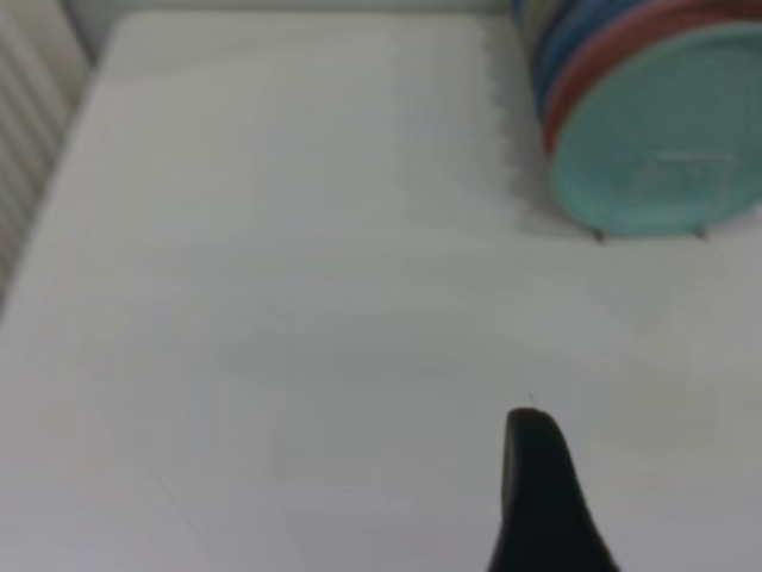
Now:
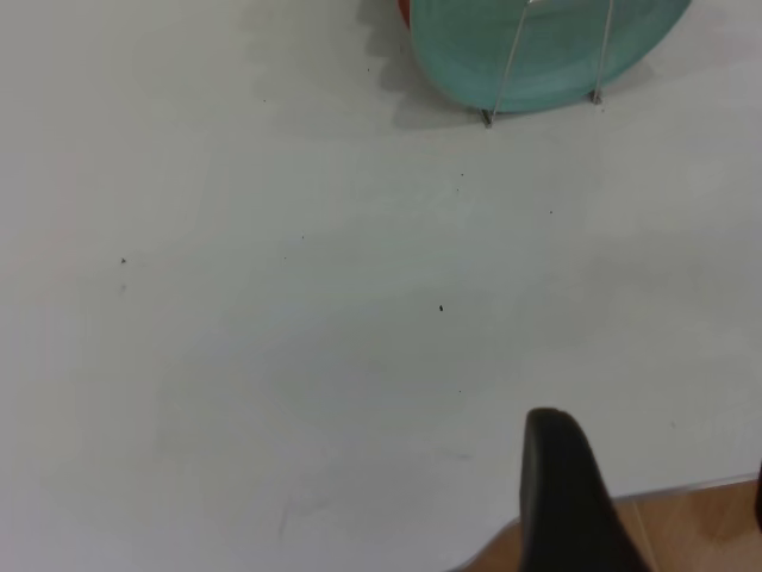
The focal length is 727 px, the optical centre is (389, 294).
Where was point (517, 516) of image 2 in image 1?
on the gripper
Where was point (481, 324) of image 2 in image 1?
[568, 421]
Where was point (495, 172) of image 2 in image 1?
[601, 286]
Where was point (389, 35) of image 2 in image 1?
[525, 146]
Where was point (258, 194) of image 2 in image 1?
[392, 270]
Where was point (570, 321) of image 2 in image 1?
[648, 433]
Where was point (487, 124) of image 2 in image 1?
[599, 240]
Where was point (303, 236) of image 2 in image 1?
[424, 313]
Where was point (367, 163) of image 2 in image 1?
[488, 258]
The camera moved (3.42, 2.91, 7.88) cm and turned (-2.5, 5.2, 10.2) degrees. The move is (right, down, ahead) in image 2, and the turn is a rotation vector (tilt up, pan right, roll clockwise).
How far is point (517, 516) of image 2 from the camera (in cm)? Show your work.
Same point in image 1: it moves with the camera, so can't triangulate
Estimated depth: about 9.3 cm
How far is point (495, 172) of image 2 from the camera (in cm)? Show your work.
Same point in image 1: (601, 286)
Lens distortion: small
Corrected for the turn = (601, 286) rotated by (2.5, -5.2, -10.2) degrees = (524, 224)
Disparity in y = 224 - 172 = 52 px
Pixels from centre = 224 - 294 = -70 px
Depth = (focal length * move down - pixels from centre * move ahead) / disparity = (727 * 2.91 - (-70) * 7.88) / 52 = (2115.57 - (-551.6)) / 52 = 2667.17 / 52 = 51.3 cm
